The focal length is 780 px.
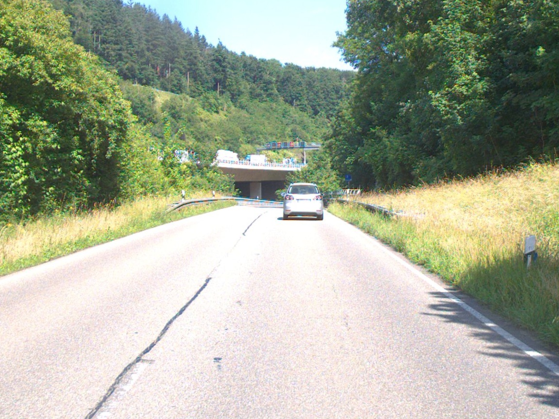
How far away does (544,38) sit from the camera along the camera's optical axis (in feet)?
98.0

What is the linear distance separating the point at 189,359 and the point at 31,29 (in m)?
15.0

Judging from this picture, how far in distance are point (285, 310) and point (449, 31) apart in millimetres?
29281

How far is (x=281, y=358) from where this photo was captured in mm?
7078

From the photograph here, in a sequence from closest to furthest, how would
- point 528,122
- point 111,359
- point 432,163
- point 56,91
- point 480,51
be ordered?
point 111,359, point 56,91, point 528,122, point 480,51, point 432,163

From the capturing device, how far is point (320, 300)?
1029 cm

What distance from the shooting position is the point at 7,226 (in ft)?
61.6

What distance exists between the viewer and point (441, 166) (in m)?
43.3

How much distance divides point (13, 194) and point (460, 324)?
14155 millimetres

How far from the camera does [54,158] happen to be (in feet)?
75.5

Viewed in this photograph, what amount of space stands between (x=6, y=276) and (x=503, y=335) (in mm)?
8390

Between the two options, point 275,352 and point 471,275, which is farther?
point 471,275

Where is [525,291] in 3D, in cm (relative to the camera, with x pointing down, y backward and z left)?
(87, -864, -274)

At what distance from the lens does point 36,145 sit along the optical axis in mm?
20730

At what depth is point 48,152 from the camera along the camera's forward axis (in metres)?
22.9

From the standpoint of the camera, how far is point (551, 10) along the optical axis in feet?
92.8

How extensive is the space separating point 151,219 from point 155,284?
17.2 meters

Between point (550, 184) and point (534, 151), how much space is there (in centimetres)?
1325

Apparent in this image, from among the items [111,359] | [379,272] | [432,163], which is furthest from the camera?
[432,163]

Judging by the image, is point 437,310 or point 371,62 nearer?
point 437,310

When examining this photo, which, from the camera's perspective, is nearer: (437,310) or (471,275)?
(437,310)

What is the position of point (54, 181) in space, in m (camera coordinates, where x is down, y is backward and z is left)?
(-0.82, -23.67, 6.77)

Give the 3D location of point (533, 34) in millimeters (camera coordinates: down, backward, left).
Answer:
(-6548, -30135, -9987)
